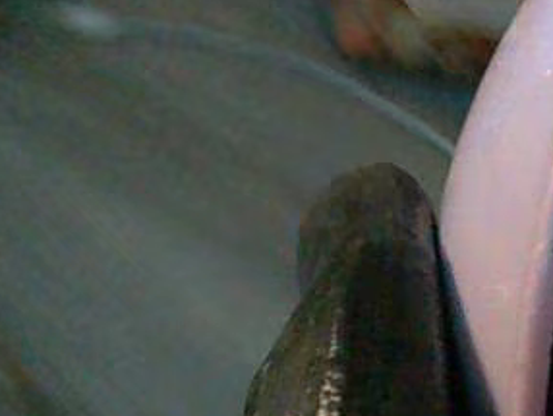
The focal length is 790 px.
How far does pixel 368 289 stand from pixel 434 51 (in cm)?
30.7

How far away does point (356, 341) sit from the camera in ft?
0.205

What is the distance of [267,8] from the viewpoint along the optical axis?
18.04 inches

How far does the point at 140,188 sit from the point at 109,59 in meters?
0.099

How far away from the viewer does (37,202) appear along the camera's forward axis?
0.282m

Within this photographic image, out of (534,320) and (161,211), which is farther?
(161,211)

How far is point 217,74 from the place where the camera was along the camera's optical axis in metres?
0.389

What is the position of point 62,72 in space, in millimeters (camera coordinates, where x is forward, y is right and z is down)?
(353, -91, -59)

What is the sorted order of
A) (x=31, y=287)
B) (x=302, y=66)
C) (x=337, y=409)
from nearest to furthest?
1. (x=337, y=409)
2. (x=31, y=287)
3. (x=302, y=66)

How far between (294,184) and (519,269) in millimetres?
267

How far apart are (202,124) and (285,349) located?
0.287m

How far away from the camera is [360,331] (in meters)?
0.063

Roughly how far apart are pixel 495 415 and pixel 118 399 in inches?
6.91

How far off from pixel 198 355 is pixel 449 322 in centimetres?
17.7

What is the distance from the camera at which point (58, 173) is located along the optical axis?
29.7 centimetres

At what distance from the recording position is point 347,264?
69 millimetres

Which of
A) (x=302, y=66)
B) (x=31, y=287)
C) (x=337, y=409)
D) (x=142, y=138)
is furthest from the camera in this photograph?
(x=302, y=66)

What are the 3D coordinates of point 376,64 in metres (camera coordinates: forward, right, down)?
(0.434, 0.056, -0.081)

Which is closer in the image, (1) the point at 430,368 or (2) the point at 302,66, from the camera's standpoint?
(1) the point at 430,368

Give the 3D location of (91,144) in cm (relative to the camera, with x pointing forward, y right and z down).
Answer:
(31.6, -7.0, -2.5)

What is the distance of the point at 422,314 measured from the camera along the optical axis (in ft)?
0.216

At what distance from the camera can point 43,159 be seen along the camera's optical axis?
0.301m
